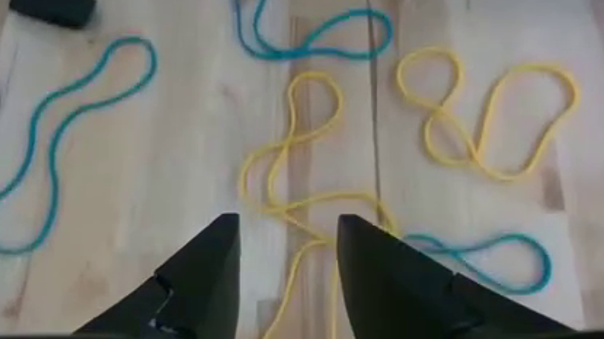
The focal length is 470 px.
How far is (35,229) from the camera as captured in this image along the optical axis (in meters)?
0.235

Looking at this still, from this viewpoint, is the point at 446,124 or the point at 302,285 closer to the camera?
the point at 302,285

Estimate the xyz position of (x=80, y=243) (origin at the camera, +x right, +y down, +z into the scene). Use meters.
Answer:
(-0.113, 0.038, 0.233)

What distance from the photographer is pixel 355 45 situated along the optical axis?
0.264 m

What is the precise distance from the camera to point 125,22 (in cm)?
27.2

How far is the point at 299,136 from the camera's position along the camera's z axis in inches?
9.79

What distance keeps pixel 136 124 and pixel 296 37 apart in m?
0.102

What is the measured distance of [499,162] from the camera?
24.3cm

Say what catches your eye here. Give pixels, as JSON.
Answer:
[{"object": "yellow bands", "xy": [489, 118]}]

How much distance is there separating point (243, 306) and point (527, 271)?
131 millimetres

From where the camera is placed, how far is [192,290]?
2.71 inches

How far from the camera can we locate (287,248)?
0.231 metres

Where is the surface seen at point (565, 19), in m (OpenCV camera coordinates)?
(0.140, -0.081, 0.267)

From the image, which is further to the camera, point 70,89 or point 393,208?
point 70,89

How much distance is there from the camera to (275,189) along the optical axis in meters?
0.240

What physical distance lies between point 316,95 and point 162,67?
0.292ft

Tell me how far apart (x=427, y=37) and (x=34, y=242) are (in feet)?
0.774

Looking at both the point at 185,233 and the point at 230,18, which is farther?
the point at 230,18
